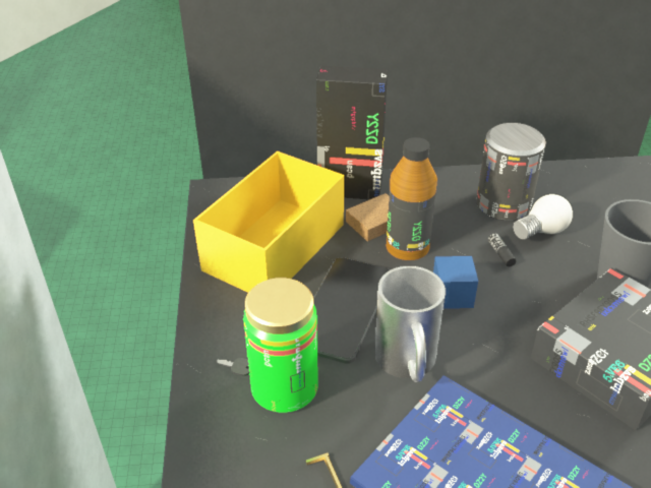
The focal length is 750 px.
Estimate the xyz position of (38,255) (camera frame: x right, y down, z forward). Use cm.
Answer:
(-89.6, 3.6, 233.3)

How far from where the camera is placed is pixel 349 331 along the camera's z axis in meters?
0.834

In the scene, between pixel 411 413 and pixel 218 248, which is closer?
pixel 411 413

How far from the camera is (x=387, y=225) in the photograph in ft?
3.174

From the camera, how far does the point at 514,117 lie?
4.385 ft

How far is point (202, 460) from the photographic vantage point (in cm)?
72.0

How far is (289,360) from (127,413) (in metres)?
1.300

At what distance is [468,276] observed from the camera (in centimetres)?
85.1

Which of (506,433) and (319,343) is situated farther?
(319,343)

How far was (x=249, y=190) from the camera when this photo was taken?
3.118ft

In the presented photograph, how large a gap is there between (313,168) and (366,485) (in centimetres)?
42.1

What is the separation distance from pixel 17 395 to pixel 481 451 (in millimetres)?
661

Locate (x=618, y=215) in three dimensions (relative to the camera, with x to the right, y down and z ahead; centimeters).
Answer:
(34.4, -3.4, 87.8)

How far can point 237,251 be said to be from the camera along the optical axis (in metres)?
0.859

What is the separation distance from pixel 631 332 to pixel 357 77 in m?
0.433

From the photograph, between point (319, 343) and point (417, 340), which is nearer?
point (417, 340)

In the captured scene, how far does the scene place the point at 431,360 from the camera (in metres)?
0.793
